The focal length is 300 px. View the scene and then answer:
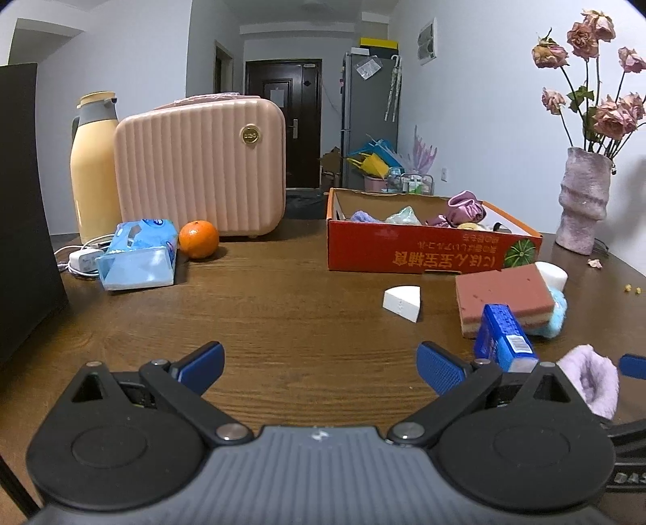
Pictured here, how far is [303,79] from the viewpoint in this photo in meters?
3.934

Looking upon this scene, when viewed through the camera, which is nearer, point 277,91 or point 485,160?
point 485,160

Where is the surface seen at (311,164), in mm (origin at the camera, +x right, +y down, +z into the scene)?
(-167, -1649, 4563)

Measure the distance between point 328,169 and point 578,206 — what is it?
3.929 meters

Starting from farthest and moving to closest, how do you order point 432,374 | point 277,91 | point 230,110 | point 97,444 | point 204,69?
1. point 277,91
2. point 204,69
3. point 230,110
4. point 432,374
5. point 97,444

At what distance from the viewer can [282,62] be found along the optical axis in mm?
3783

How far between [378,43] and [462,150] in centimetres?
190.2

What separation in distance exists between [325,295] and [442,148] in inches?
72.47

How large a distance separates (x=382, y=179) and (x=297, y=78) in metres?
2.756

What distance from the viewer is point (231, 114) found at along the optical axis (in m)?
0.400

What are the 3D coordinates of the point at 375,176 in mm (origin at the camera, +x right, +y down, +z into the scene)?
(474, -829, 2566)

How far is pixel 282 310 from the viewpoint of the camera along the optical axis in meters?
0.316

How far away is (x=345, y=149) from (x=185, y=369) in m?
3.034

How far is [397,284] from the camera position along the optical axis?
37.1 centimetres

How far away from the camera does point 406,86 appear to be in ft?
7.713

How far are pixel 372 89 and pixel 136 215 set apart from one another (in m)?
2.817

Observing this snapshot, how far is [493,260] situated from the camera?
1.248 feet

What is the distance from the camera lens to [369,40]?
2.437 meters

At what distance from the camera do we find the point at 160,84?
202.2 cm

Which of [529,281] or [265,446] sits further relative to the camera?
[529,281]

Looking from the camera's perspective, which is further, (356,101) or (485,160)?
(356,101)

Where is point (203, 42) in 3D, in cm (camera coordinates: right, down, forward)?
(-117.6, -225.7, 219.8)

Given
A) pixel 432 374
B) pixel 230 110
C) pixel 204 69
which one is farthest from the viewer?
pixel 204 69
